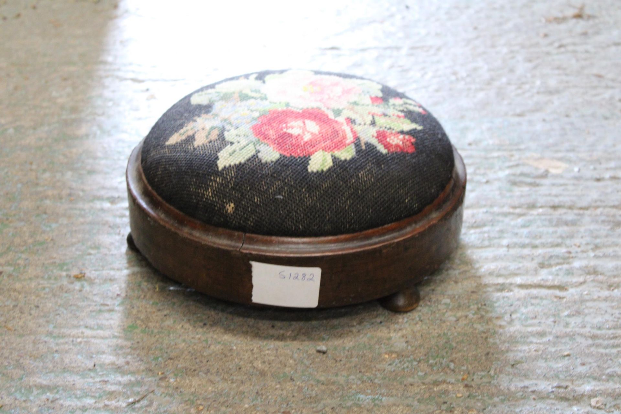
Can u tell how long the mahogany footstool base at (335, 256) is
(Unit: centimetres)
28.7 centimetres.
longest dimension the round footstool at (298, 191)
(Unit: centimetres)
29.8 centimetres.
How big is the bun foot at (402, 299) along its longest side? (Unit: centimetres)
3.7 centimetres.
